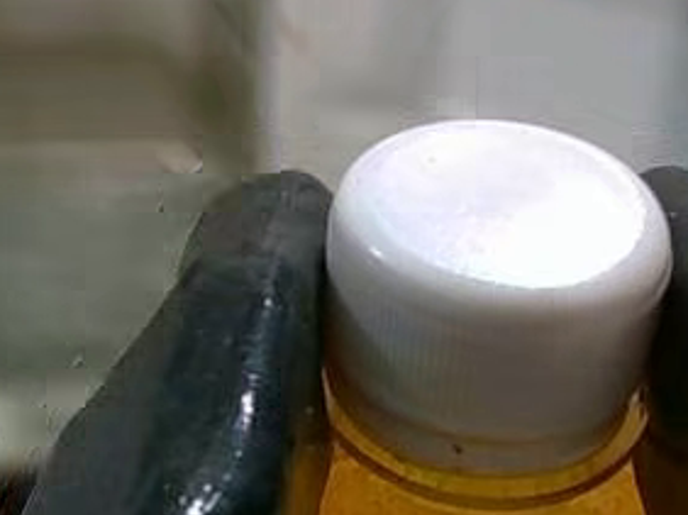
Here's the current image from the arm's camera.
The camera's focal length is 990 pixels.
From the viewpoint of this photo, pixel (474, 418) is 3.1 inches away.
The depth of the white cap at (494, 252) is 3.0 inches.
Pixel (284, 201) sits 3.4 inches from the camera.
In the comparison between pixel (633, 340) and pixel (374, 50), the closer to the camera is pixel (633, 340).
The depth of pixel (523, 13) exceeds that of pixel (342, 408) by 20.0 inches.
